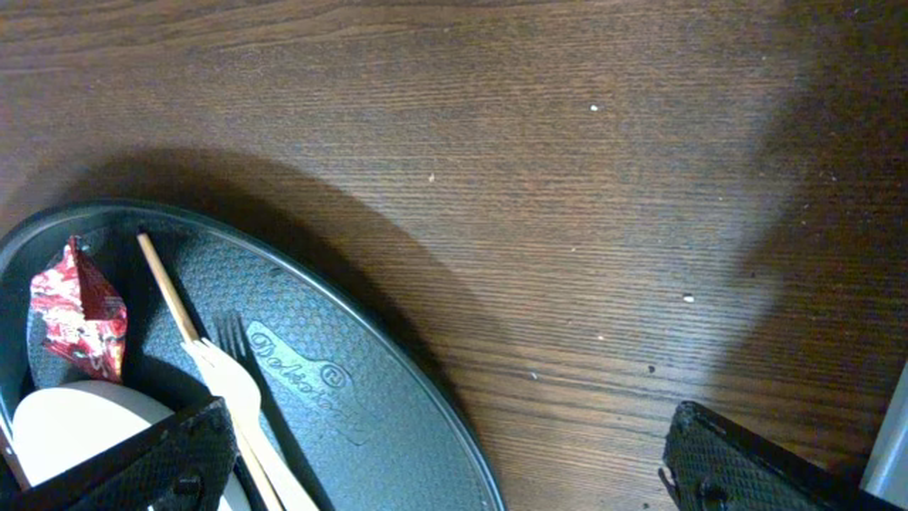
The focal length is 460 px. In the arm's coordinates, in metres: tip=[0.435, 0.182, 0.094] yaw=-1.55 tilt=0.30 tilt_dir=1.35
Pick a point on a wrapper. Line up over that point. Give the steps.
Wrapper: at (78, 305)
Going straight down, the gripper lands at: (524, 256)
Gap right in the image ≈ -0.241 m
Gap up in the image ≈ -0.050 m
Image right, in the arm's axes = (cos(yaw), sin(yaw)) = (cos(-1.55), sin(-1.55)) = (0.021, -1.000)
Image up, in the arm's axes = (-sin(yaw), cos(yaw)) = (1.000, 0.021)
Move = gap right × image right + gap up × image up = -0.241 × (0.021, -1.000) + (-0.050) × (1.000, 0.021) = (-0.055, 0.240) m
Goal = tip + move = (0.435, 0.182) + (-0.055, 0.240) = (0.380, 0.422) m
Length of the move = √((-0.055)² + 0.240²) = 0.246 m
Lined up already (within 0.02 m)? 0.246 ≥ 0.02, so no
